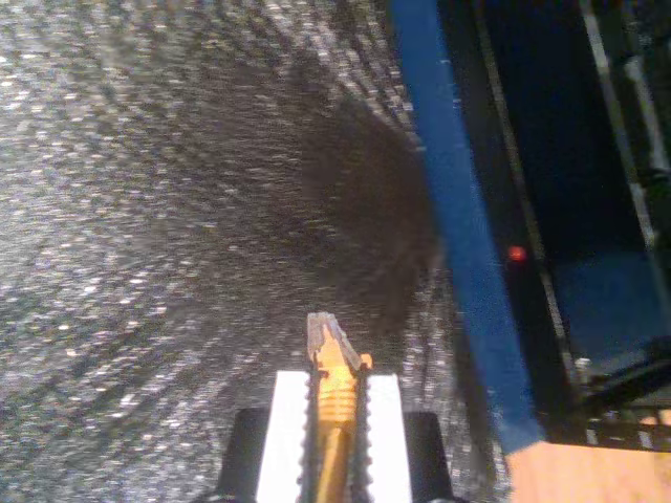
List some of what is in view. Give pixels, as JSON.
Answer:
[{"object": "cable", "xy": [333, 413]}]

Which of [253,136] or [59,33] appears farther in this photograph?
[253,136]

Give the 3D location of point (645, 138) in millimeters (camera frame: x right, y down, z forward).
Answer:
(180, -66, 383)

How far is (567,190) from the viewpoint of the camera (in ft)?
1.710

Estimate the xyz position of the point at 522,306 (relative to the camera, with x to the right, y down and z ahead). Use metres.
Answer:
(0.135, 0.043, 0.481)

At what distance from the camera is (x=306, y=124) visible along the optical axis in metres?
0.409

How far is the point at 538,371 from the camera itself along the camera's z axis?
47.9 centimetres

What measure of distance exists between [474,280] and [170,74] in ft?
0.821

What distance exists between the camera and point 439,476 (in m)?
0.188

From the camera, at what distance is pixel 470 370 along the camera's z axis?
433 millimetres

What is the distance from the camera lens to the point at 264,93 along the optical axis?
1.303ft

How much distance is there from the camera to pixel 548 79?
0.506 metres

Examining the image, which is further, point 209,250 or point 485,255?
point 485,255

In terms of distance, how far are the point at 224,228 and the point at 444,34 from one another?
249mm

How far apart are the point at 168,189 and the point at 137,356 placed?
93 millimetres

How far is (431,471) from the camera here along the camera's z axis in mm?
189

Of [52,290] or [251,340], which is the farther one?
[251,340]

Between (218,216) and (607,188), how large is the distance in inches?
13.32
